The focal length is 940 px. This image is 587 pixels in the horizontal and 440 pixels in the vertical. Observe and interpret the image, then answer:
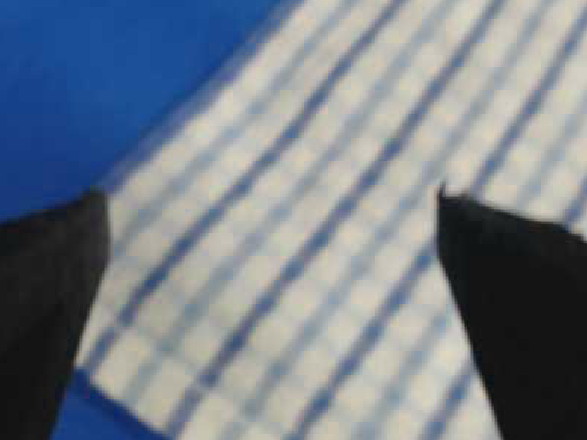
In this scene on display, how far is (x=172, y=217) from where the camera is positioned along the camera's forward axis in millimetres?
276

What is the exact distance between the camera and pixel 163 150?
0.933ft

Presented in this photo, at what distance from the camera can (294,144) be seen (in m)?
0.290

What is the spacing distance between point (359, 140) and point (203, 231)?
5.7 centimetres

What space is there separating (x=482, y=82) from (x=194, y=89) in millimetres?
93

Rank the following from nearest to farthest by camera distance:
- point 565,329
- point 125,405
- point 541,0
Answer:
point 565,329 < point 125,405 < point 541,0

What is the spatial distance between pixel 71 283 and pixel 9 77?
0.557 feet

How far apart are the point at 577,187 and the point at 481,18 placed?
0.066 meters

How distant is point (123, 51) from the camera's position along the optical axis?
297 mm

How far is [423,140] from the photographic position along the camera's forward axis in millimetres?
296

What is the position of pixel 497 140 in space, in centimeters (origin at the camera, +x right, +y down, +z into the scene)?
(6.4, -2.5, 29.8)

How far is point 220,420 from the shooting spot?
0.836 ft

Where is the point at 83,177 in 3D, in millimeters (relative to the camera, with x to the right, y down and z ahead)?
(-63, -13, 279)

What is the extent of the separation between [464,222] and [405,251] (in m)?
0.128

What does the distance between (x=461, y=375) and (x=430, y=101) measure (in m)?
0.088

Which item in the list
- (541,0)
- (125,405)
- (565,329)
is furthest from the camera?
(541,0)

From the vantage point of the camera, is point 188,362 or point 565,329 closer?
point 565,329

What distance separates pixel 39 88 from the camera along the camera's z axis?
289 mm

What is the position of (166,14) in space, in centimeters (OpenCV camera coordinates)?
(-4.1, -6.7, 30.4)

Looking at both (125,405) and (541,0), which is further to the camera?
(541,0)

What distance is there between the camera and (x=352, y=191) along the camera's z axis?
286mm

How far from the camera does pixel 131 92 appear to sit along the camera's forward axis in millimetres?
291
